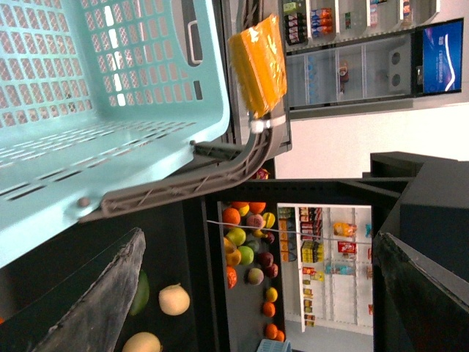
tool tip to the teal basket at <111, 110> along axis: 0.322 m.
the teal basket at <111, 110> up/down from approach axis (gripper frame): Down: 0.051 m.
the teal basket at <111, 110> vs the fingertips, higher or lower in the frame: Higher.
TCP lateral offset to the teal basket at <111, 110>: Left: 0.180 m.
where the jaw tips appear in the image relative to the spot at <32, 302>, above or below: Above.
